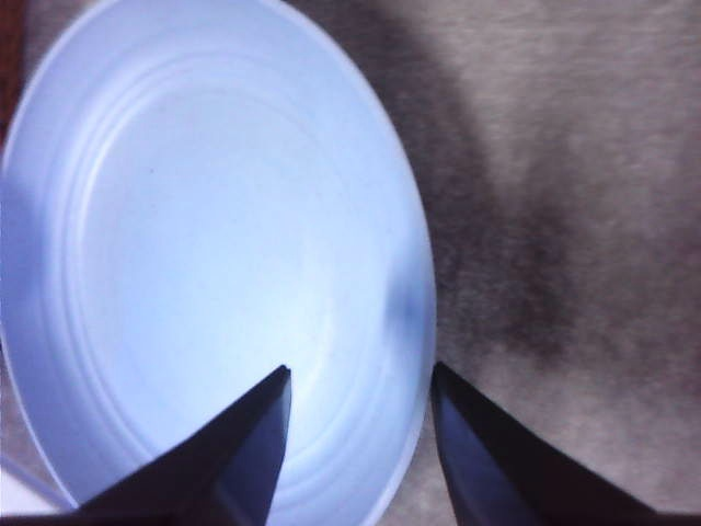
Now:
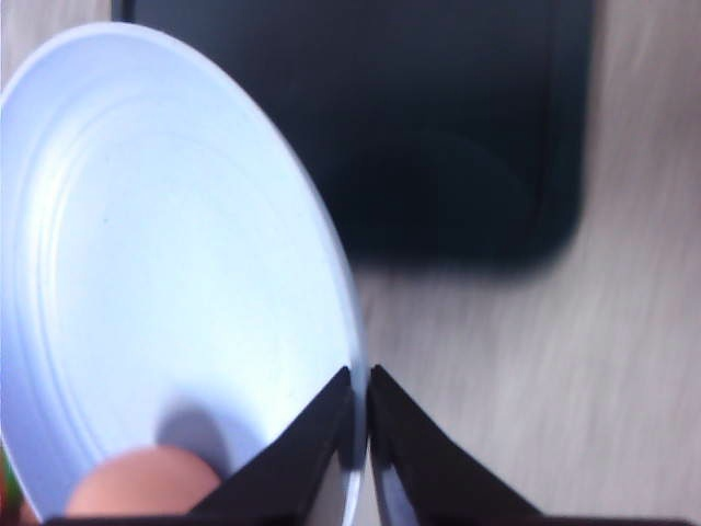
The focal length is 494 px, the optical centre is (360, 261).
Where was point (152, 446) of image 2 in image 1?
out of view
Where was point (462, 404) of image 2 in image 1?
[547, 37]
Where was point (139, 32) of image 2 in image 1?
out of view
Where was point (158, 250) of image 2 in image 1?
out of view
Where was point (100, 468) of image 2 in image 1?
out of view
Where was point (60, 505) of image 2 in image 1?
out of view
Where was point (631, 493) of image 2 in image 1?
out of view
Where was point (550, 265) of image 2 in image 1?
out of view
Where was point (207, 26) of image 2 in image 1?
out of view
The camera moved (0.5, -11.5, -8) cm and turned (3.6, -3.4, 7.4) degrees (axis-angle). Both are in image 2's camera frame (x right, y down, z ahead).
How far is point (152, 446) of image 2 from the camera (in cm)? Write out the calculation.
Match in image 1: out of view, so can't triangulate
Estimated depth: about 18.7 cm
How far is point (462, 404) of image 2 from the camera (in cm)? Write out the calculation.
Match in image 1: (547, 37)
Lens distortion: small
Corrected for the turn = (547, 37) rotated by (-3.6, 3.4, -7.4) degrees = (547, 45)
Shift in y = 45 - 404 = -359 px
Pixels from centre = 45 - 261 = -216 px
Depth = (focal length * move down - pixels from centre * move ahead) / shift = (494 * (-11.5) - (-216) * (-8)) / (-359) = (-5681 - 1728) / (-359) = -7409 / (-359) = 20.6 cm
